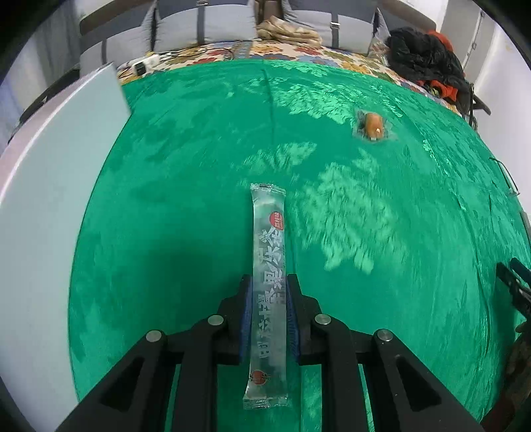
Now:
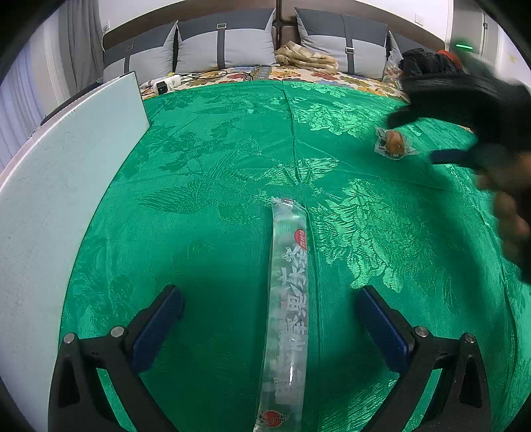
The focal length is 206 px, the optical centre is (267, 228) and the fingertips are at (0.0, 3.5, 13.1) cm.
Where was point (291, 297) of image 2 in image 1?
[267, 272]
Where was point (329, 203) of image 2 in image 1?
[306, 188]
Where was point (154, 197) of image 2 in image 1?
[141, 189]
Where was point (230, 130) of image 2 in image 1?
[210, 116]
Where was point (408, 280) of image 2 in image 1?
[378, 261]
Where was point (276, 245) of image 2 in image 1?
[255, 229]
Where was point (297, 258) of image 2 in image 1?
[272, 238]
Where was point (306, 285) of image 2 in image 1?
[281, 262]
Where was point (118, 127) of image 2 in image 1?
[100, 122]
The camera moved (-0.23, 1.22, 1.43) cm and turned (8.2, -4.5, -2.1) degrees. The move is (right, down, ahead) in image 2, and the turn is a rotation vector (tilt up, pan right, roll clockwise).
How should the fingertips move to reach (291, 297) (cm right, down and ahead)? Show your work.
Match in image 1: (267, 272)
Lens distortion: too large to triangulate
Depth by eye ≈ 10.4 cm
Right of the camera = (x - centre x) · depth / focal length = (291 - 267) · 10.4 / 206 = 1.2 cm
Down from the camera = (y - centre y) · depth / focal length = (297 - 228) · 10.4 / 206 = 3.5 cm
From the fingertips = (right, down, depth) - fingertips = (1.2, 3.5, 10.4) - (0.0, 3.5, 13.1) = (1.2, 0.0, -2.7) cm
Between the fingers? maybe
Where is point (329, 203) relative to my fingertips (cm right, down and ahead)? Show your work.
Match in image 1: (306, 188)
Lens distortion: small
With the camera's turn undone = (306, 188) rotated by (-8.2, 4.5, 2.1) degrees = (323, 219)
Disparity in y = 219 - 203 = 16 px
Pixels from centre = 219 - 228 = -9 px
Depth = (focal length · move down - pixels from centre · move ahead) / disparity = (206 · 1.22 - (-9) · 1.43) / 16 = (251.32 - (-12.87)) / 16 = 264.19 / 16 = 16.5 cm
Right of the camera ≈ 5.2 cm
Down from the camera ≈ -2.1 cm
From the fingertips = (right, down, depth) - fingertips = (5.2, -2.1, 16.5) - (0.0, 3.5, 13.1) = (5.2, -5.6, 3.4) cm
Between the fingers? no
